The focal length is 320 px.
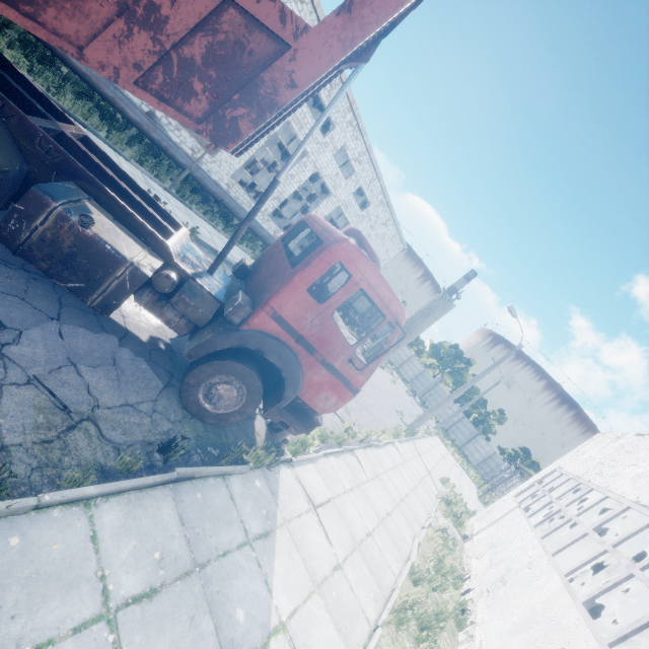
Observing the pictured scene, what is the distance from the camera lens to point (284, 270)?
5004mm

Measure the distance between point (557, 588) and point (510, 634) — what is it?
1.38 m

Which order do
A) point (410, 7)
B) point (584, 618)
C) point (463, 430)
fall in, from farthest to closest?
point (463, 430) → point (584, 618) → point (410, 7)

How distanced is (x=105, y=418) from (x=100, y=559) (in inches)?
61.2

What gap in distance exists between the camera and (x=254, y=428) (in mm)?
6543

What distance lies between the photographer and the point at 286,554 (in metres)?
4.90

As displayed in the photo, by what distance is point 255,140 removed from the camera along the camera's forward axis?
535 cm

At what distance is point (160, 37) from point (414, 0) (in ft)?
8.71

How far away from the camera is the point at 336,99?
4.85 metres

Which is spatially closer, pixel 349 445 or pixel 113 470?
pixel 113 470

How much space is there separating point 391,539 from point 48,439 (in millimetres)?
7939

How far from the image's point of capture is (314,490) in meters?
6.72

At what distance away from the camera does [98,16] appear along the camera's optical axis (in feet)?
9.75

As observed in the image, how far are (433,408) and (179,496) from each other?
1936 cm

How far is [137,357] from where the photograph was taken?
199 inches

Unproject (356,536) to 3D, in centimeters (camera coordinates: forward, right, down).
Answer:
(691, 68, 452)

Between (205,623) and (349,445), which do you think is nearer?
(205,623)

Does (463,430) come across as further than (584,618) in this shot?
Yes

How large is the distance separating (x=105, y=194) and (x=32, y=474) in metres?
3.33

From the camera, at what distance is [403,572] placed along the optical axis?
7.34m

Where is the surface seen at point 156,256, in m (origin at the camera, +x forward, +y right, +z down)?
(4.57, -2.36, -0.96)

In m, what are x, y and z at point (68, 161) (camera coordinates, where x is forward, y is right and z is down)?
(4.02, -3.17, -2.02)

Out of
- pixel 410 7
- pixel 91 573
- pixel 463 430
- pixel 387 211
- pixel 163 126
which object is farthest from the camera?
pixel 463 430
